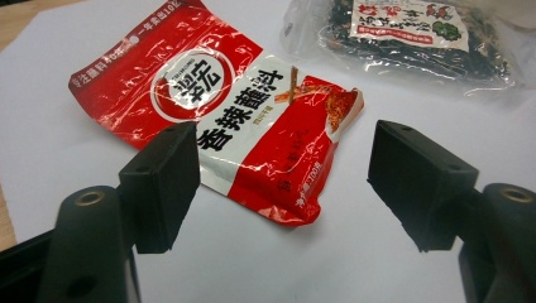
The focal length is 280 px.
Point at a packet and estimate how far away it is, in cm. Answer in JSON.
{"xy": [185, 72], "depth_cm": 24.9}
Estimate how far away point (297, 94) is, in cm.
24.5
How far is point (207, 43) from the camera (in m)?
0.264
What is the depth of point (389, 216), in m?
0.196
